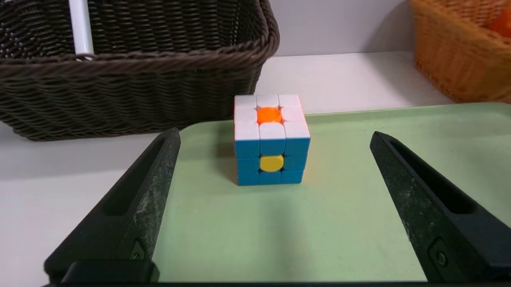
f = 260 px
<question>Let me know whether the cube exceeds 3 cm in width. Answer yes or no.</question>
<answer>yes</answer>
